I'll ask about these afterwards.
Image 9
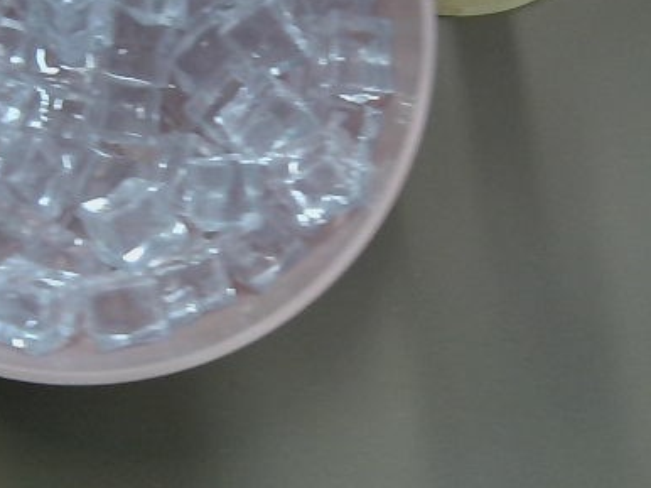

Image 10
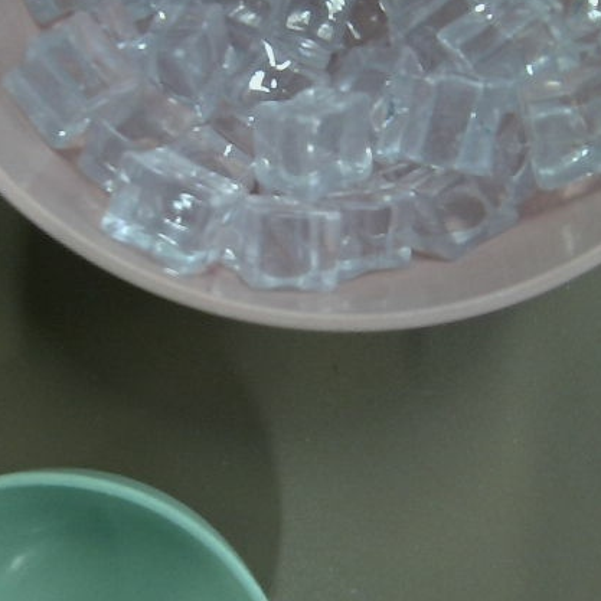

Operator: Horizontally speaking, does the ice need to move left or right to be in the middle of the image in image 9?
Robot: right
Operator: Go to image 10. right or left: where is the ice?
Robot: left
